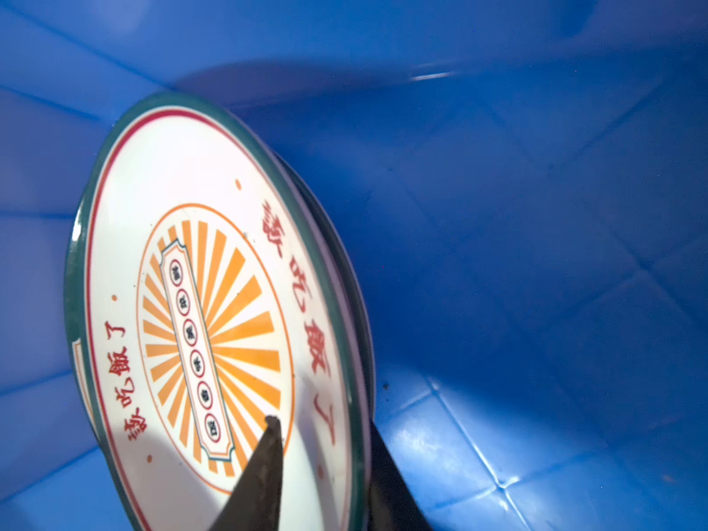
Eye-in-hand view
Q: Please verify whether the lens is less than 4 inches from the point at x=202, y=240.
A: no
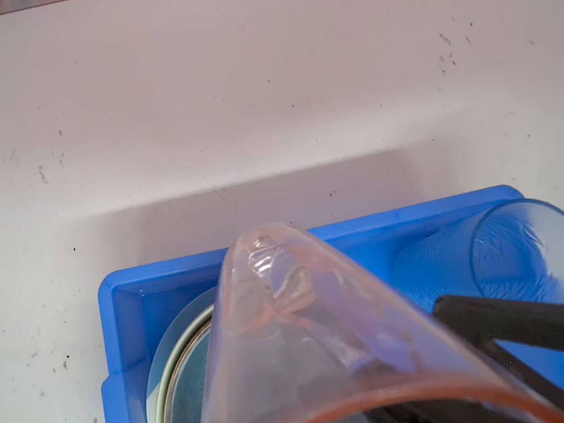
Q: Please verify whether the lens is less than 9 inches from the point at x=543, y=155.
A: no
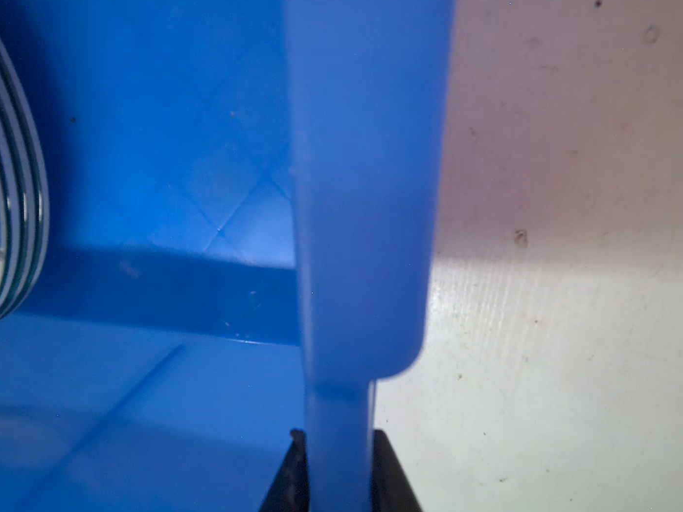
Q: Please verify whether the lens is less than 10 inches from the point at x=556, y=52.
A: yes
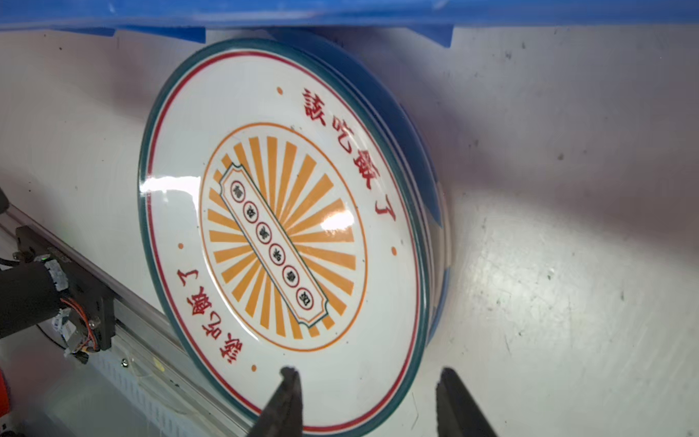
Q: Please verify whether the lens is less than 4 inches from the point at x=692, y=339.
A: no
